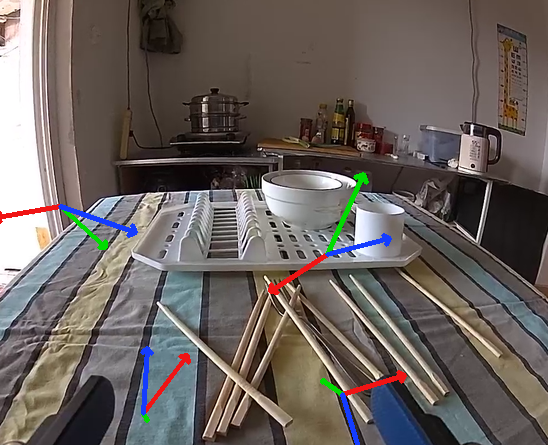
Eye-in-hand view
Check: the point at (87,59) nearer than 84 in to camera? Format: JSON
{"value": true}

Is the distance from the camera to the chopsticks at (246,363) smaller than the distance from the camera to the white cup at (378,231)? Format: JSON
{"value": true}

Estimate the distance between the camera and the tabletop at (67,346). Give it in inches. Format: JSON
{"value_in": 9.9}

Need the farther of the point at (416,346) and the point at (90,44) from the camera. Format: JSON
{"value": "point at (90,44)"}

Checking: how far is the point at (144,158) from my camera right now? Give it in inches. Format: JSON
{"value_in": 57.6}

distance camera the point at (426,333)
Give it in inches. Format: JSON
{"value_in": 12.0}

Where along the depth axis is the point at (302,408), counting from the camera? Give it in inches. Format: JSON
{"value_in": 8.4}

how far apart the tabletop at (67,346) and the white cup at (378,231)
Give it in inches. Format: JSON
{"value_in": 15.0}

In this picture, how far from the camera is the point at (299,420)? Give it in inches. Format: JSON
{"value_in": 8.0}

